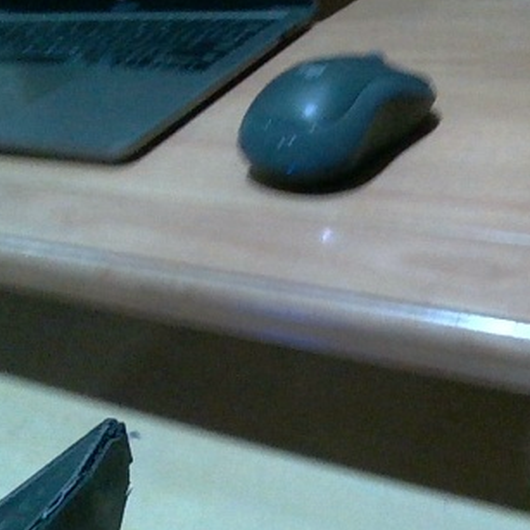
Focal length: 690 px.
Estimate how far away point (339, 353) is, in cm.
23.0
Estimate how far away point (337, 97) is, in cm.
28.1
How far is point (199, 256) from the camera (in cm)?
25.5
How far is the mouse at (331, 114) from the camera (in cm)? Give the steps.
Physical size ≈ 5.2 cm
Endpoints: (296, 64), (366, 164)
Size in pixels = sqrt((366 - 296)^2 + (164 - 64)^2) = 122 px
Depth = focal length * physical size / size in pixels = 690 * 5.2 / 122 = 29.4 cm
